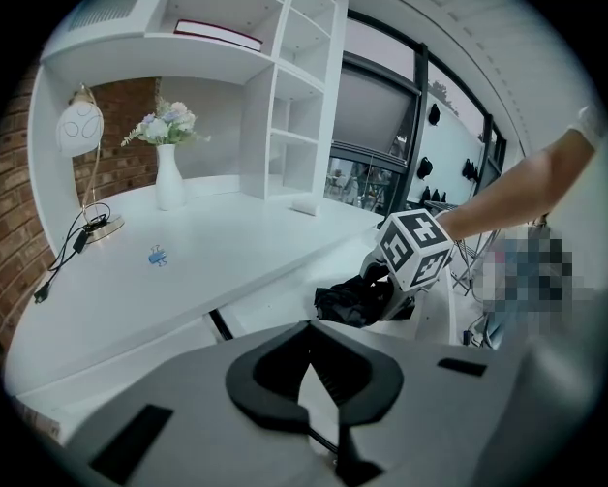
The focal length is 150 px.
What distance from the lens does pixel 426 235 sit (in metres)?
0.142

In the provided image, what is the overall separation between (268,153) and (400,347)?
1.857 ft

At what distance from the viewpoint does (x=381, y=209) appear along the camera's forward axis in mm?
1540

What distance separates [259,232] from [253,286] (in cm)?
13.6

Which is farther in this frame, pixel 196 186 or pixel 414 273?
pixel 196 186

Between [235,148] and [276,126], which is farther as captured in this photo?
[276,126]

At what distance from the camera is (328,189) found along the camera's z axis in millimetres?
1352

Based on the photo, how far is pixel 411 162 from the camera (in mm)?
1099

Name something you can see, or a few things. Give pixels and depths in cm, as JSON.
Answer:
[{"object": "umbrella", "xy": [347, 300], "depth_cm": 22.5}]

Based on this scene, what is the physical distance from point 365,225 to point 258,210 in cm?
30.5

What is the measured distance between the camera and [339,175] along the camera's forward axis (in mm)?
1292

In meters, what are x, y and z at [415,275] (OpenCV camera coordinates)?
(0.131, 0.037, 0.145)

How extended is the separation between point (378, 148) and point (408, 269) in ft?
4.855

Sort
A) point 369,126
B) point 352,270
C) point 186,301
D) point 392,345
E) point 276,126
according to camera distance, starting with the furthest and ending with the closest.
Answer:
1. point 369,126
2. point 276,126
3. point 352,270
4. point 186,301
5. point 392,345

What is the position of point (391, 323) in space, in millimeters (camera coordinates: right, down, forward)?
(183, 168, 255)

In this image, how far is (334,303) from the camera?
0.727 ft

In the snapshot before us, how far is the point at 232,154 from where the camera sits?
576mm

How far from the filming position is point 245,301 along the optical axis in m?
0.270
